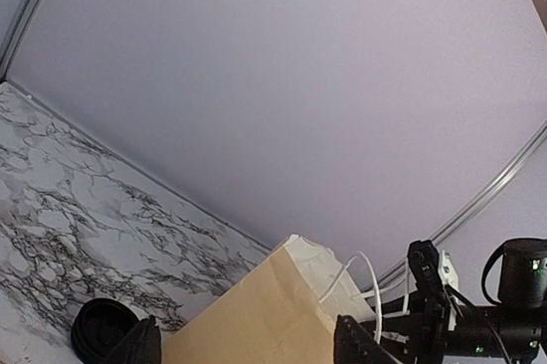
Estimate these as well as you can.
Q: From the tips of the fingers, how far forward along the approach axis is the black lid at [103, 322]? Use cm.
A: around 18.4 centimetres
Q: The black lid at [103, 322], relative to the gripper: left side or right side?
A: left
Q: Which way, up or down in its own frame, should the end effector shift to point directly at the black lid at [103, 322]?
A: down
